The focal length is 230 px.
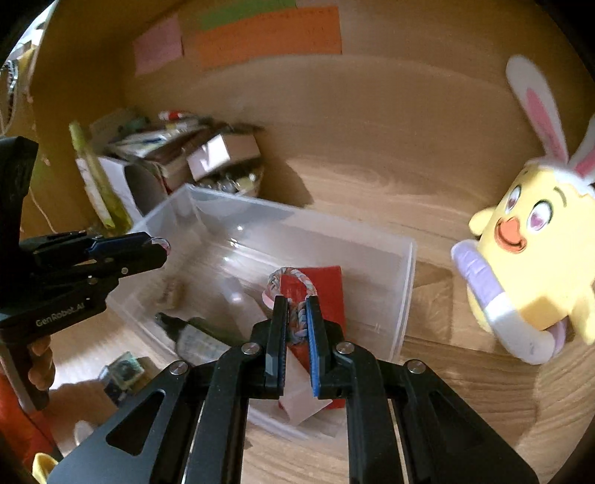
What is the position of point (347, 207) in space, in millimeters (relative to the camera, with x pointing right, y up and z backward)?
(76, 56, -311)

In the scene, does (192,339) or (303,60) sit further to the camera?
(303,60)

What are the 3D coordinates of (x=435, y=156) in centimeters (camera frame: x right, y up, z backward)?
(16.1, 10.2, -20.9)

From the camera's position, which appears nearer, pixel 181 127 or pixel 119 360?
pixel 119 360

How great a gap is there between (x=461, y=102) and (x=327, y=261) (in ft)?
0.74

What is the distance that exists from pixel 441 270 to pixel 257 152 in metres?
0.29

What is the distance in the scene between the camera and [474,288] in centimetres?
13.9

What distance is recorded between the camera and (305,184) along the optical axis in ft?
1.04

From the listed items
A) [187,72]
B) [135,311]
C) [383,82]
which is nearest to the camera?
[383,82]

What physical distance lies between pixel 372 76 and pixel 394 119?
54 mm

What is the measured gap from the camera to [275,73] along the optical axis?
21.9 centimetres

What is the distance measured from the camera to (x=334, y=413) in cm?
14.3

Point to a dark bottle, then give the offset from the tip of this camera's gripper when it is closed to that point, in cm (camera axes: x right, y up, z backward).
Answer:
(196, 337), offset (-7.1, -2.9, -1.9)

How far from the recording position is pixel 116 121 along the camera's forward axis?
0.30 metres

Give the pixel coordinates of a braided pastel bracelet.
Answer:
(293, 288)

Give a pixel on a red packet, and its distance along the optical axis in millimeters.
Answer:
(327, 298), 191 millimeters

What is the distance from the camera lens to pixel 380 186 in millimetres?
268

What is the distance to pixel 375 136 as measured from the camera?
0.23m

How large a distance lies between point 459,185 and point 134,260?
328mm

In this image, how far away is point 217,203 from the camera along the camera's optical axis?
243 mm
